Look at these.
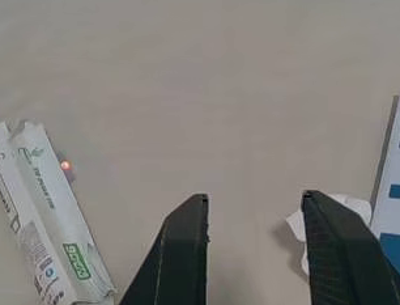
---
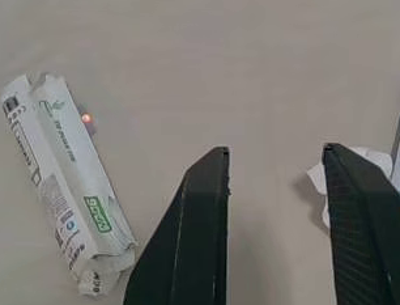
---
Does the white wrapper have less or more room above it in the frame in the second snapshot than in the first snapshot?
less
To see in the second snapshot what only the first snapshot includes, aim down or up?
up
